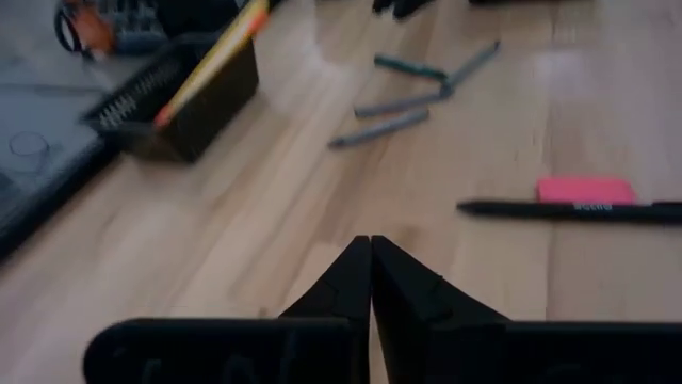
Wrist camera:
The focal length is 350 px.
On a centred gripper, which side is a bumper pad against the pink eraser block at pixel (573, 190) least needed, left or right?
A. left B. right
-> A
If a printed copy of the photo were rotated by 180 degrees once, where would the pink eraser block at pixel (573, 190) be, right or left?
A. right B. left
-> B
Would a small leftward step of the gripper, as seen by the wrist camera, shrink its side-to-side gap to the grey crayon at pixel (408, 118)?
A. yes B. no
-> B
